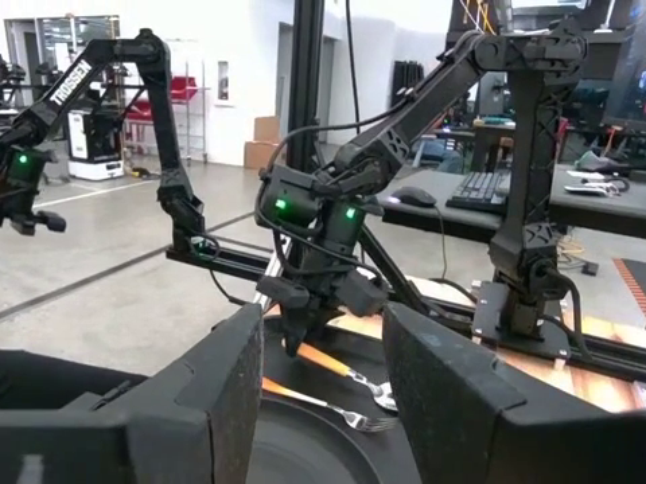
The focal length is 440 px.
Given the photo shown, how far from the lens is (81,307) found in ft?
7.661

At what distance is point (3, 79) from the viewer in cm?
388.3

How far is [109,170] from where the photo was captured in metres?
5.233

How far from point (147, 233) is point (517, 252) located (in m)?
3.385

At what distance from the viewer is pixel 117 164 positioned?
5305 mm

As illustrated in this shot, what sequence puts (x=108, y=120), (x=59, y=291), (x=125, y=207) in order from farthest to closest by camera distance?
(x=108, y=120) → (x=125, y=207) → (x=59, y=291)

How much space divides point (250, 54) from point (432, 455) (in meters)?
6.319

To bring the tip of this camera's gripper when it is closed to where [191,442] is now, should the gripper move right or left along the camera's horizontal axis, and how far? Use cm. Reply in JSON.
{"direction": "left", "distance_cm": 1.7}

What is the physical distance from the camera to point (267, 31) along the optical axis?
572.1 cm

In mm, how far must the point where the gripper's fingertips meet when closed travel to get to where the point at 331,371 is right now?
476

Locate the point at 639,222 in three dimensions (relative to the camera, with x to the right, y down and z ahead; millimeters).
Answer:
(657, -40, 956)

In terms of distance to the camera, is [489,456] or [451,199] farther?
[451,199]

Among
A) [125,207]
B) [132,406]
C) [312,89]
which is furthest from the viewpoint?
[125,207]

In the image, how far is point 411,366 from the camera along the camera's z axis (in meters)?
0.090

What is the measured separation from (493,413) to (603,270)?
3973 millimetres

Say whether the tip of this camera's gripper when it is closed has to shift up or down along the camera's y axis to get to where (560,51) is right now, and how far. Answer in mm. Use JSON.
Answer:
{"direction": "up", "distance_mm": 230}

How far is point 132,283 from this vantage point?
2657mm

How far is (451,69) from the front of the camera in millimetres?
499

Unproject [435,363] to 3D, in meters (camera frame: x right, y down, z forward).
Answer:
(0.020, 0.022, 0.080)

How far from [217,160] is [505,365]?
644.8cm

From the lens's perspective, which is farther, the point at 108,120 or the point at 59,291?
the point at 108,120

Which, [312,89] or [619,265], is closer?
[312,89]

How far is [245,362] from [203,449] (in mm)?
25

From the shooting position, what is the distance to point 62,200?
163.60 inches

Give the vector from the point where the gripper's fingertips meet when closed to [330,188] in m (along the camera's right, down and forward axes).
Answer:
(0.006, -0.080, 0.393)

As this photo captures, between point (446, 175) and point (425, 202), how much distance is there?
1.585ft

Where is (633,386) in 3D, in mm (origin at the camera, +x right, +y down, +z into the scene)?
(398, 187, 589)
